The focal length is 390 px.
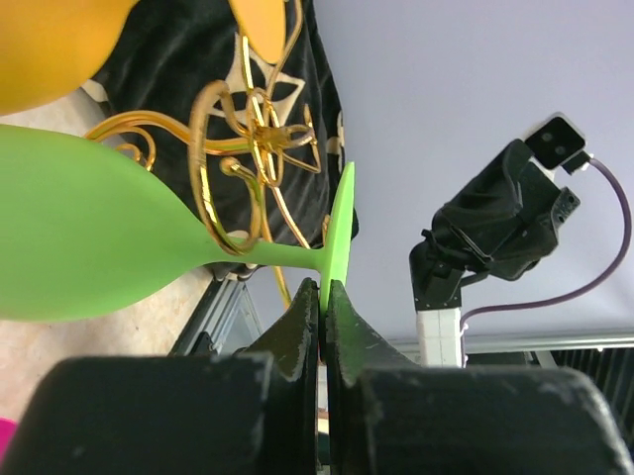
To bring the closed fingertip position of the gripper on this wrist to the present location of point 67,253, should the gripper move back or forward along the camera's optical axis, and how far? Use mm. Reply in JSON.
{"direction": "back", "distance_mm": 22}

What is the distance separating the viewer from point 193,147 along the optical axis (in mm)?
102

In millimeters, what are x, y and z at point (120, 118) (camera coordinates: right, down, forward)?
(-129, -77, 245)

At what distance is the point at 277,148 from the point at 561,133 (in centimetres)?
29.4

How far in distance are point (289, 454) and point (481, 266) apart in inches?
16.79

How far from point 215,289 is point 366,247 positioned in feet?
1.078

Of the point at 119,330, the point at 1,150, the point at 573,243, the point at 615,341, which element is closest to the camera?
the point at 1,150

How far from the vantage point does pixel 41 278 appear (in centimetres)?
12.5

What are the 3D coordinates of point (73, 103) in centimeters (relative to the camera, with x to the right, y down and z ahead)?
(-31.5, -17.1, 48.5)

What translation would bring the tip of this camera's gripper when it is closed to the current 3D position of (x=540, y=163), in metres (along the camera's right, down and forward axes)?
(0.217, -0.093, 0.233)

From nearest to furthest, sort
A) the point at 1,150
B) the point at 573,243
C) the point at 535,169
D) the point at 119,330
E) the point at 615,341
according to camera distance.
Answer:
the point at 1,150, the point at 535,169, the point at 119,330, the point at 573,243, the point at 615,341

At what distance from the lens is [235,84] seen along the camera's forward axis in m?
0.493

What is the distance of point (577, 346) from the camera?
2.897ft

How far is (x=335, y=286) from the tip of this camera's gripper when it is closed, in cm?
1.8

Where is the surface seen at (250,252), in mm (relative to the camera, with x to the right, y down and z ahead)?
(-27, 5, 143)

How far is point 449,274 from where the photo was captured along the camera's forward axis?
45.1 cm

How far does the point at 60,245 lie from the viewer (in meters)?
0.126

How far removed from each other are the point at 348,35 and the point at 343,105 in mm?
111

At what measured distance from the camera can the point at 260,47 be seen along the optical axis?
0.141 metres

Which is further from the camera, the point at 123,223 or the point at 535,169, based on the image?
the point at 535,169

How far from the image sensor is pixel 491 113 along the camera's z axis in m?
0.657

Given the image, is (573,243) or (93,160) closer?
(93,160)

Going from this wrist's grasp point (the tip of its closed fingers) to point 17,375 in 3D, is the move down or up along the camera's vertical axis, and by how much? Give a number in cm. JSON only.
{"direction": "down", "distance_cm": 11.8}

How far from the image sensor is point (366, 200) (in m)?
0.774

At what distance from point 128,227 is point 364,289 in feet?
2.594

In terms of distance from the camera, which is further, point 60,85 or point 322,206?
point 322,206

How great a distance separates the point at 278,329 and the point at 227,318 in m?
0.778
